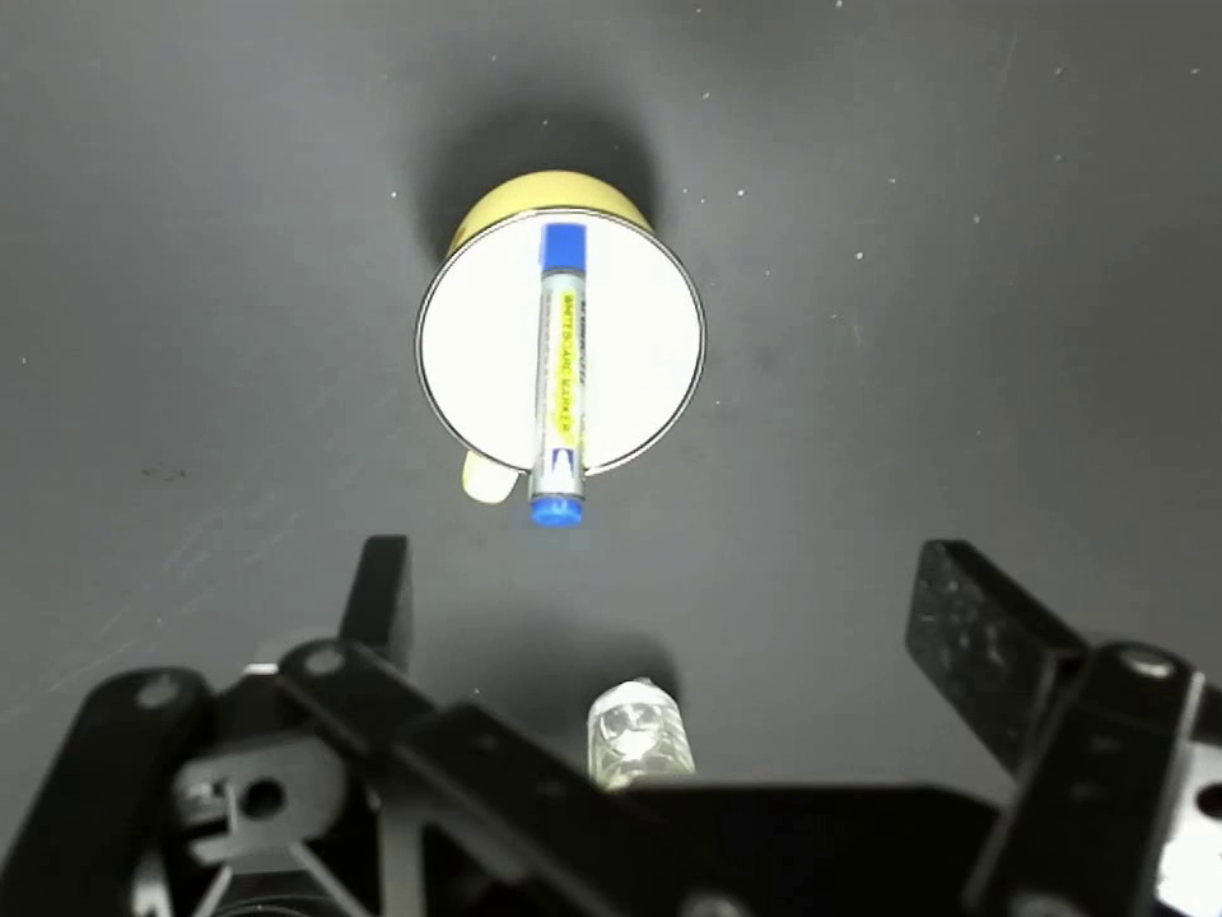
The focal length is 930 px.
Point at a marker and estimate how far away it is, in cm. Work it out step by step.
Location: (563, 369)
Edge pixels: (555, 527), (567, 225)
Apparent span = sqrt((567 - 555)^2 + (527 - 225)^2) = 302 px
Actual span ≈ 9.5 cm
Depth = focal length * actual span / apparent span = 930 * 9.5 / 302 = 29.3 cm
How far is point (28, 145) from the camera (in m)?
0.37
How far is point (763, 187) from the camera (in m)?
0.37
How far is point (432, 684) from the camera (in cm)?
49.4
